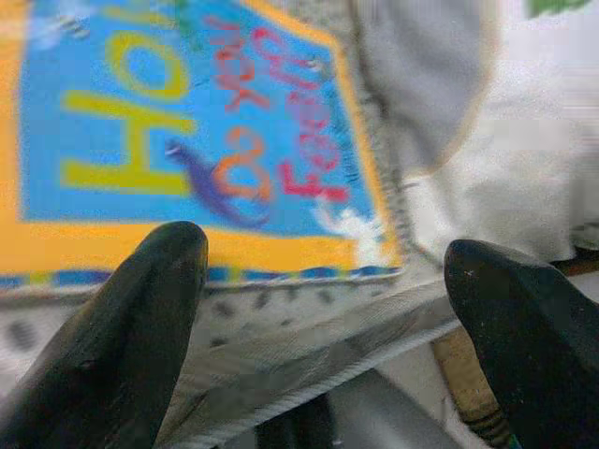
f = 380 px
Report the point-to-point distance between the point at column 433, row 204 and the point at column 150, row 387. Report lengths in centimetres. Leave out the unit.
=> 20.5
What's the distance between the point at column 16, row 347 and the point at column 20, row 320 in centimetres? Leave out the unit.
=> 0.7
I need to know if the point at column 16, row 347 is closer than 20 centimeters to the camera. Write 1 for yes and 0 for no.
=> 1
